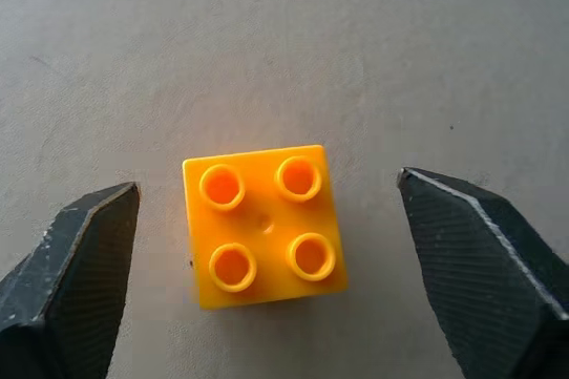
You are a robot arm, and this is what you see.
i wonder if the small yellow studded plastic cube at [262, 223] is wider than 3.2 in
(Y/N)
N
